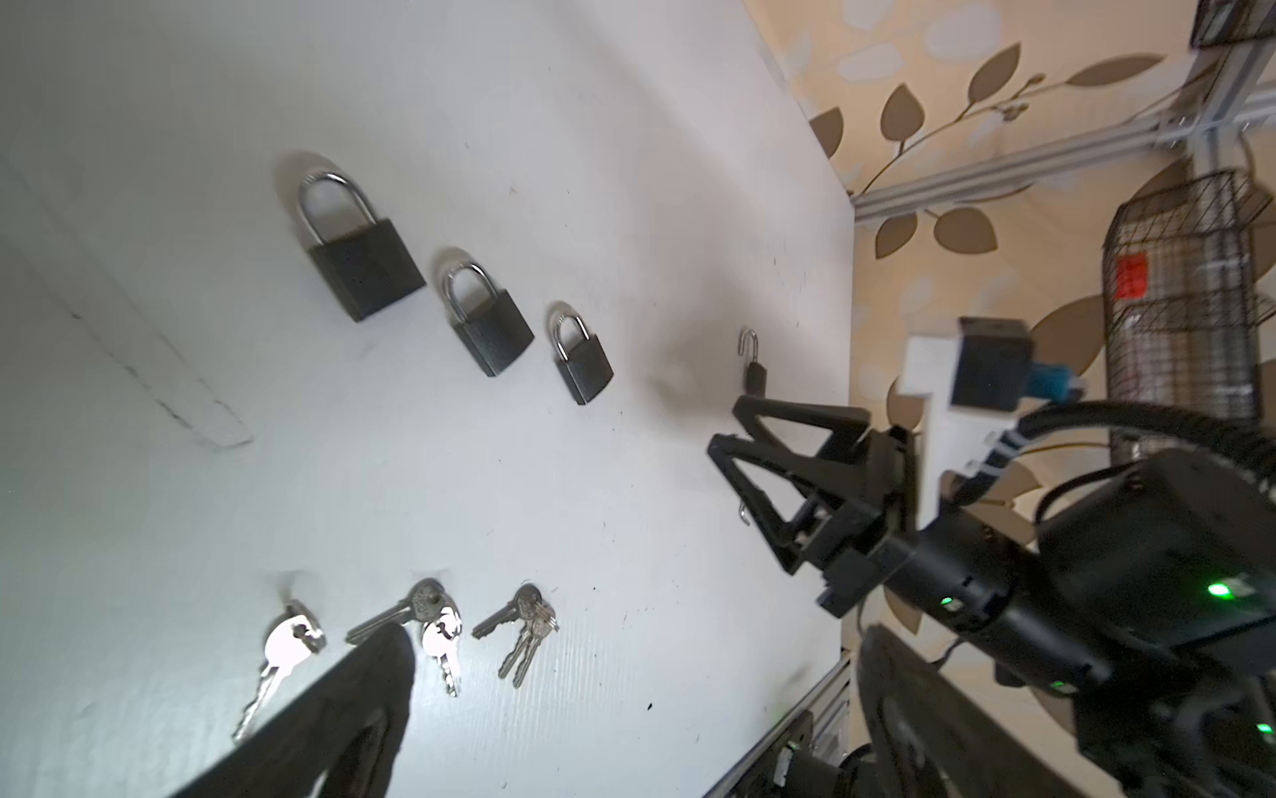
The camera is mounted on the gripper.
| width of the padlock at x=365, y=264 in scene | 3.0 centimeters |
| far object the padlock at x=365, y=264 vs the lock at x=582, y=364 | the lock |
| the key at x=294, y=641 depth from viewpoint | 16.3 centimeters |
